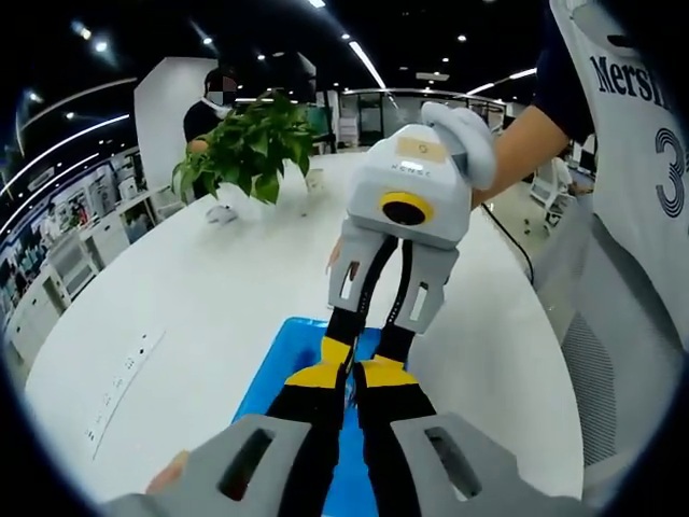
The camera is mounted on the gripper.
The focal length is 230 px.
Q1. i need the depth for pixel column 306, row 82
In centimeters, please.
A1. 140.9 cm.

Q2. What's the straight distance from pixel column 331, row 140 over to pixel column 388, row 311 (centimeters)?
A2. 173.5 cm.

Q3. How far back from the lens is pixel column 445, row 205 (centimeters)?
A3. 10.1 cm.

